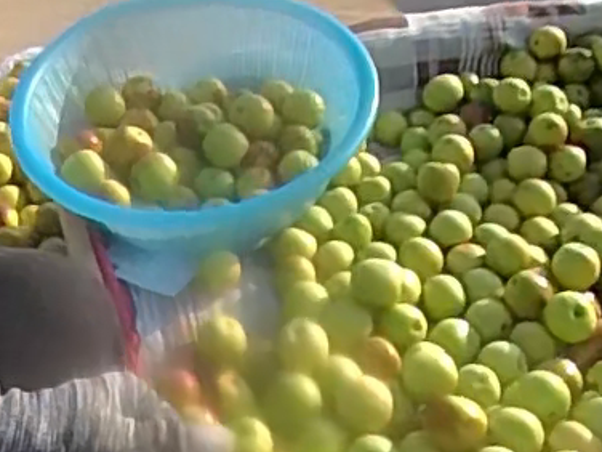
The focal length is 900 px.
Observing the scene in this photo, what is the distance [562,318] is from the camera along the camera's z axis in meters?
0.626

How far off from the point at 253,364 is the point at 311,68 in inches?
12.88

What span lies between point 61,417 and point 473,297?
34.8 cm

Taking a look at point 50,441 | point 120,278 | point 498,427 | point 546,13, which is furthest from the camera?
point 546,13

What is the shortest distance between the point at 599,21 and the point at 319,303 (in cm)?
43.2

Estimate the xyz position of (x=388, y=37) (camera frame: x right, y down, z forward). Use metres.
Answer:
(0.079, -0.170, 0.817)

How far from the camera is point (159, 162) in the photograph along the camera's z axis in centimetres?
68.7

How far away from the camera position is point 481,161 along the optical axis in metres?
0.779

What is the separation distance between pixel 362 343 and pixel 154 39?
0.363 m

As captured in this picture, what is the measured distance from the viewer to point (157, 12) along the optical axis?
2.559ft

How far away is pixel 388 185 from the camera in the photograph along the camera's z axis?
2.448 feet

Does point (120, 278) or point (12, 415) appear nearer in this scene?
point (12, 415)

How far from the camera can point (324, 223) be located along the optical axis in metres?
0.706

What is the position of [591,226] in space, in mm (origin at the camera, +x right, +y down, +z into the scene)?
(221, 0, 693)

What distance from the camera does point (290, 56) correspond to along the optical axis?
2.645ft

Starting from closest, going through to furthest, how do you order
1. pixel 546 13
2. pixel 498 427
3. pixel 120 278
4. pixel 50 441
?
pixel 50 441
pixel 498 427
pixel 120 278
pixel 546 13

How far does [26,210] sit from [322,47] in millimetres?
325

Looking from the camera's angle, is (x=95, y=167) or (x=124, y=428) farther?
(x=95, y=167)

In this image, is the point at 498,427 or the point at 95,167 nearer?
the point at 498,427

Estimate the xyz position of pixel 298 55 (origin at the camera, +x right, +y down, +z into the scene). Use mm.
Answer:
(-2, -152, 804)

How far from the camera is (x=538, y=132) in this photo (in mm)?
761

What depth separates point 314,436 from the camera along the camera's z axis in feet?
1.818

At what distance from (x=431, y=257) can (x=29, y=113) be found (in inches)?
12.89
